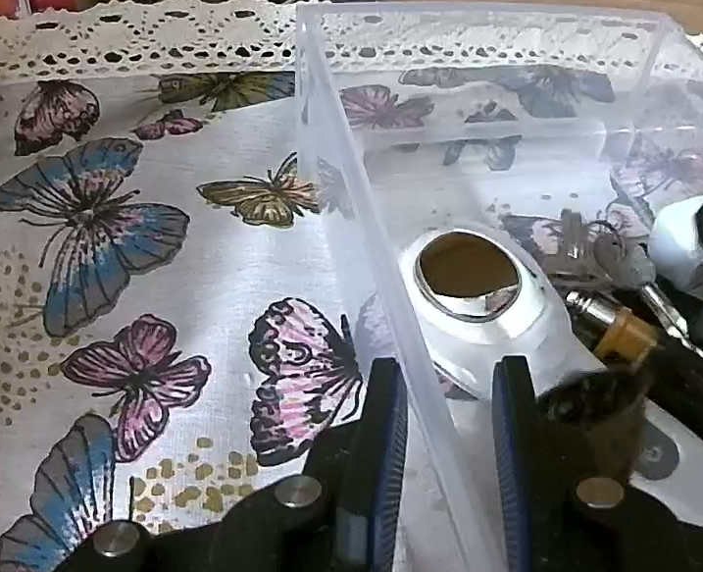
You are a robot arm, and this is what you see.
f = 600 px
Pixel (x=15, y=244) lies at roughly 213 mm from the camera.
The distance from the camera to pixel (x=40, y=356) is 188 mm.
Looking through the camera, pixel (x=260, y=354) is about 191 mm away.
Measured point to point, pixel (x=59, y=80) and pixel (x=40, y=356) are 139 mm apart.
